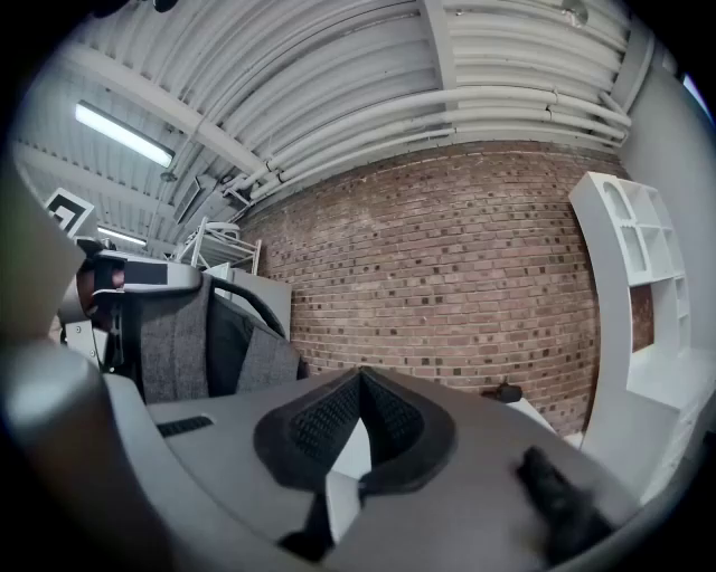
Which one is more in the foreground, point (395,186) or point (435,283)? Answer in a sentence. Point (435,283) is nearer the lens.
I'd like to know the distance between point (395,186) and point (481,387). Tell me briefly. Looks like 1450mm.
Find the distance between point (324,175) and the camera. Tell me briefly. 1470mm or so.
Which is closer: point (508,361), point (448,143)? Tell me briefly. Point (508,361), it seems.
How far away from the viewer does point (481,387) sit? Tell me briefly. About 742mm from the camera.
